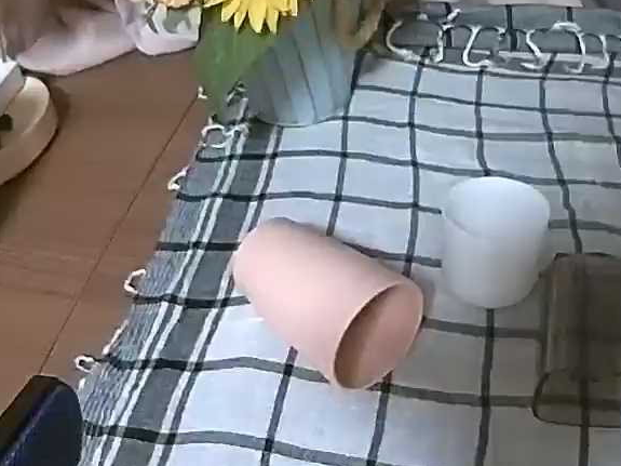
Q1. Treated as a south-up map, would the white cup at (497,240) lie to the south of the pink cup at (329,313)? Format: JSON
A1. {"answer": "yes"}

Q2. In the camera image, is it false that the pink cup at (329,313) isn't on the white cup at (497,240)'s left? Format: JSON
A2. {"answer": "yes"}

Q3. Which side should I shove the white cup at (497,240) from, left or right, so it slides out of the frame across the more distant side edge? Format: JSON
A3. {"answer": "right"}

